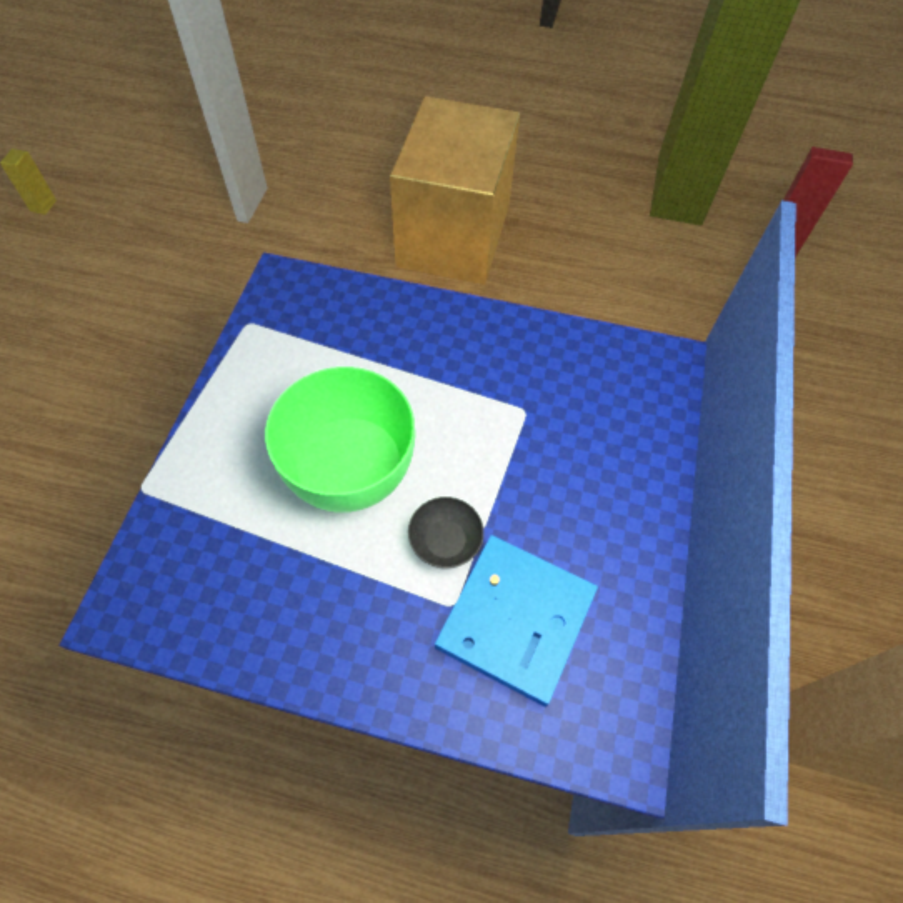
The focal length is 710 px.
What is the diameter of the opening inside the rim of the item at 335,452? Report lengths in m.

0.221

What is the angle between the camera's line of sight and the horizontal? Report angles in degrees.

61

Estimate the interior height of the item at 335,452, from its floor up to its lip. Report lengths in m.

0.115

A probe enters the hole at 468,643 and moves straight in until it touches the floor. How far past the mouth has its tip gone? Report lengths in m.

0.020

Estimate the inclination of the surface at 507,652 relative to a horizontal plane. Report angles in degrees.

0

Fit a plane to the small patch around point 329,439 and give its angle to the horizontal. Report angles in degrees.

0

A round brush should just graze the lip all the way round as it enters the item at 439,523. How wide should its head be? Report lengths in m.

0.114

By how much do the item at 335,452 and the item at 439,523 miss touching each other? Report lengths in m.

0.046

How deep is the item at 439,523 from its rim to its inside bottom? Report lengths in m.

0.032

